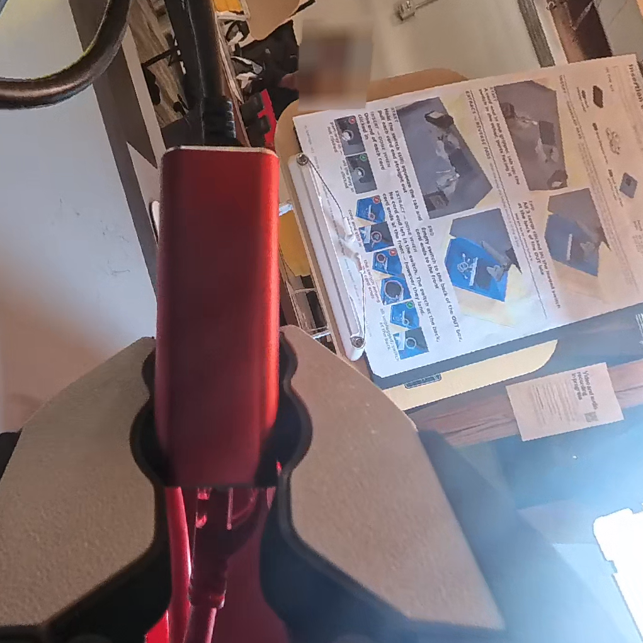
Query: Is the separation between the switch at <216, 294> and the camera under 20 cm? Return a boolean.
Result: true
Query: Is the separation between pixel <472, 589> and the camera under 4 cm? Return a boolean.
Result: false
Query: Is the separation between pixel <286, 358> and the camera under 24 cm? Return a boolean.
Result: true
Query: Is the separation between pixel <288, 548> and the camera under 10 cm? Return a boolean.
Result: true
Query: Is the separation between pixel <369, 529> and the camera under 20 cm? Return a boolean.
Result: true
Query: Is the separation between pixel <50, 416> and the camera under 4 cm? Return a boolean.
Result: false
